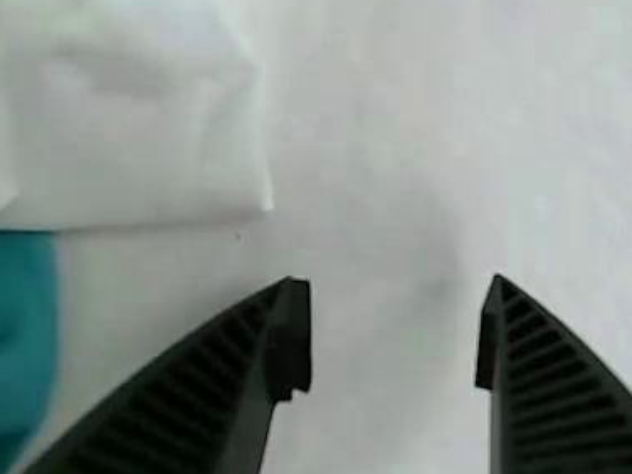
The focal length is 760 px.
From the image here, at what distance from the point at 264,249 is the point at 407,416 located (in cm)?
3.9

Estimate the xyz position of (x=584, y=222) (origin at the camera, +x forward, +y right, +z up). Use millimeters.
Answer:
(128, 46, 2)

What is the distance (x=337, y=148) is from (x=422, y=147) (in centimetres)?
1.5

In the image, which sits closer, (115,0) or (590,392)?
(590,392)

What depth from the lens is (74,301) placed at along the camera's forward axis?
0.466 feet

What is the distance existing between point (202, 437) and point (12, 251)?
63 mm

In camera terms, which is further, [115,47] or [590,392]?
[115,47]

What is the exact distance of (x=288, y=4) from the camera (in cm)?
12.7

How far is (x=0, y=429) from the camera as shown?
14.5cm

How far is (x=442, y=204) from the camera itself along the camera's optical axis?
0.130m

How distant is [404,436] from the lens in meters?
0.138

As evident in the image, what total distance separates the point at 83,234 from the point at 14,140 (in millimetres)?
20

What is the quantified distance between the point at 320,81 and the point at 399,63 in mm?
14

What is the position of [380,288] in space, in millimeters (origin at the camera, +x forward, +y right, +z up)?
(134, 11, -9)

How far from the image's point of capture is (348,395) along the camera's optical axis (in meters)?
0.138

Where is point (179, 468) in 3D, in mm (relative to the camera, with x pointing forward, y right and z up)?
(91, -16, -27)

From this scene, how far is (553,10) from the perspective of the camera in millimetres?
122

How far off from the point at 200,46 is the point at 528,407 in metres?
0.079

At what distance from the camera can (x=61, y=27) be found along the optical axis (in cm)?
13.2

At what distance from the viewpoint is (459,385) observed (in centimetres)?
13.5

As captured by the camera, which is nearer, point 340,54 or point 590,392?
point 590,392
